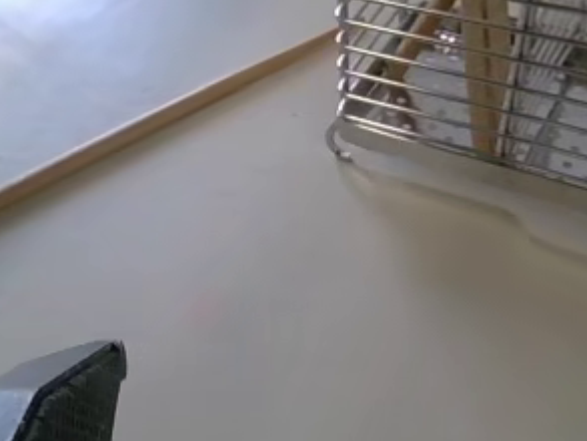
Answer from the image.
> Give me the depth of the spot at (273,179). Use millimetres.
327mm
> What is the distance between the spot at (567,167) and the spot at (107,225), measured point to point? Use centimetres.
17.9cm
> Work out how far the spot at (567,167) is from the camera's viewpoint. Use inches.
12.2in
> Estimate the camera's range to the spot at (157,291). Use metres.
0.287m
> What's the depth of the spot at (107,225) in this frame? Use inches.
12.3in
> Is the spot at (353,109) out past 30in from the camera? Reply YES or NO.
NO
